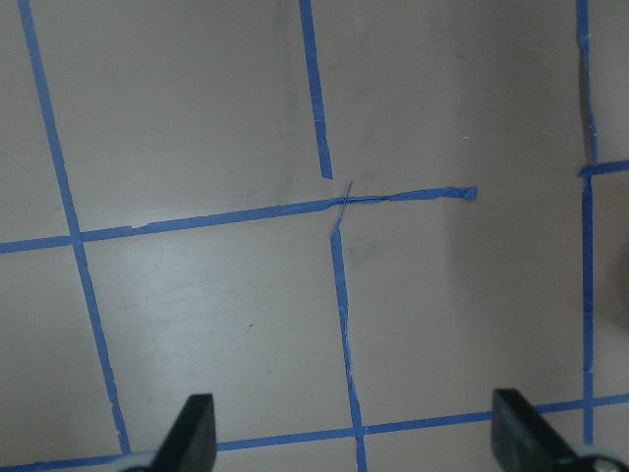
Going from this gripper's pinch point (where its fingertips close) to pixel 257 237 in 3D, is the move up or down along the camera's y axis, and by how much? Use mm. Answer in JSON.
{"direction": "up", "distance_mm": 58}

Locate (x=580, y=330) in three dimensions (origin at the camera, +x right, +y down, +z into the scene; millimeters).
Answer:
(261, 92, 449)

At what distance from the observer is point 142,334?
45.2 centimetres

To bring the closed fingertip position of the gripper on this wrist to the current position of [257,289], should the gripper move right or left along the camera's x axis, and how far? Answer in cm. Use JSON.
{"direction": "left", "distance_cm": 6.9}

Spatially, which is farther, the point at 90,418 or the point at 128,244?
the point at 90,418

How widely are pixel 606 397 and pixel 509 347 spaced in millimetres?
118

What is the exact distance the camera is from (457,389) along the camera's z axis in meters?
0.462

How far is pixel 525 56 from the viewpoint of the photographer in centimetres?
40.1

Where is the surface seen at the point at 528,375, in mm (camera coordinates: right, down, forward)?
(214, 138, 458)

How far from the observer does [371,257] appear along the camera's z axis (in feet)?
1.430

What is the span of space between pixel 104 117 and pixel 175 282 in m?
0.165

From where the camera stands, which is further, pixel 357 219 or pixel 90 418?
pixel 90 418

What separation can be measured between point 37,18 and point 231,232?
0.251m

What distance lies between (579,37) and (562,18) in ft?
0.075

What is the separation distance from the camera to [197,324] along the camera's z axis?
0.450m

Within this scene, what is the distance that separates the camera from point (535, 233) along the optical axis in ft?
1.413

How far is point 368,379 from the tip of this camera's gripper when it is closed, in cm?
31.4

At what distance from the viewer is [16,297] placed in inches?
17.55

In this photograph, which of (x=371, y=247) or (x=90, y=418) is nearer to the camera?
(x=371, y=247)

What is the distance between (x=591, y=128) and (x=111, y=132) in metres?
0.435

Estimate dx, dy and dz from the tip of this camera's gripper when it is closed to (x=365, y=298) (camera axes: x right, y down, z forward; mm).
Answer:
(36, 1, 283)

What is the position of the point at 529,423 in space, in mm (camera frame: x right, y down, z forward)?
(57, 50, 122)

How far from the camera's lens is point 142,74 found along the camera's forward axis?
1.329 feet

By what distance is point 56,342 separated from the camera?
0.454 meters

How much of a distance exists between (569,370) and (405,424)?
0.174 metres
